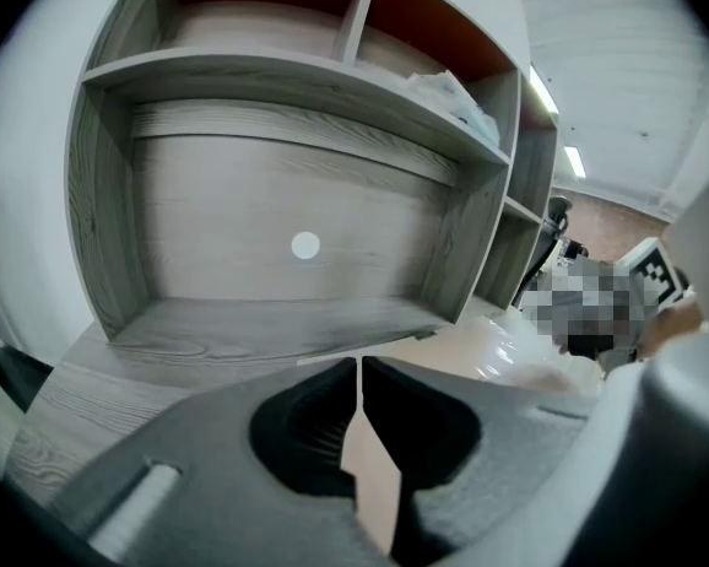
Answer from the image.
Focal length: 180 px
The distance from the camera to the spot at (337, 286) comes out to 14.8 inches.
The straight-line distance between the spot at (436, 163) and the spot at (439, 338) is 12.6 inches.
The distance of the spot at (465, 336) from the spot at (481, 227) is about 8.2 inches.
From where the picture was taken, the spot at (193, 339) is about 8.5 inches away.
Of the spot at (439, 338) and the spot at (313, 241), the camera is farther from the spot at (313, 241).
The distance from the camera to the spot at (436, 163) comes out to 11.9 inches.
